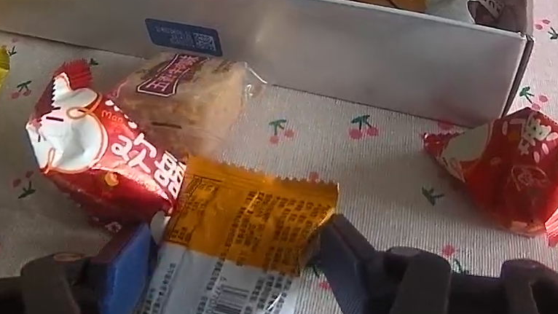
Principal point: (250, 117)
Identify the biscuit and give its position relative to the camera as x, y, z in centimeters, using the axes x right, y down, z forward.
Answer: (-1.5, -0.5, 17.6)
